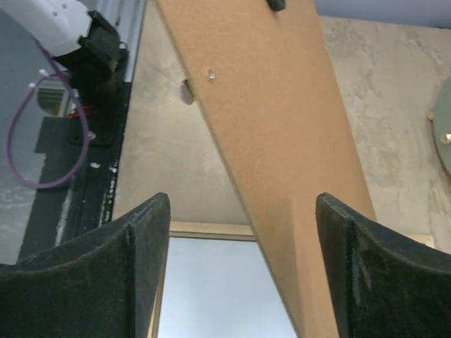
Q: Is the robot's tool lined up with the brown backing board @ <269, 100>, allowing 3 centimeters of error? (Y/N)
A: Y
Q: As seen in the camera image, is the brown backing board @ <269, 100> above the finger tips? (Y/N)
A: Y
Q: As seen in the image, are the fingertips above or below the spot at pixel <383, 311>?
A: above
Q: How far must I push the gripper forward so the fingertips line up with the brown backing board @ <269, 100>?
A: 60 millimeters
